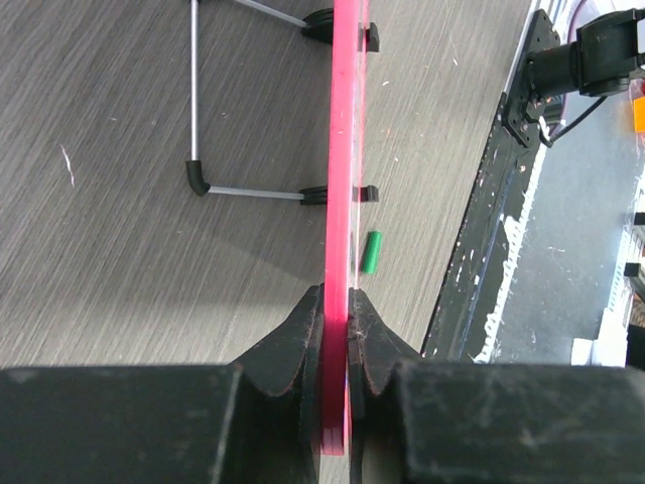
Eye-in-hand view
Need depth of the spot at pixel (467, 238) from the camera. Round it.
52 cm
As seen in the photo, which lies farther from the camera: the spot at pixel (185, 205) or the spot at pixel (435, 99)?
the spot at pixel (435, 99)
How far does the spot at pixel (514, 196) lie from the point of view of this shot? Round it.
58 cm
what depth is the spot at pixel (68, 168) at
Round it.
28 cm
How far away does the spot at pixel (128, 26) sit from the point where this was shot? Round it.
30 cm
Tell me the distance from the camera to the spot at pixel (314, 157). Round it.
39 cm
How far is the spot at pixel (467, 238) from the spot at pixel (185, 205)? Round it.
34 cm
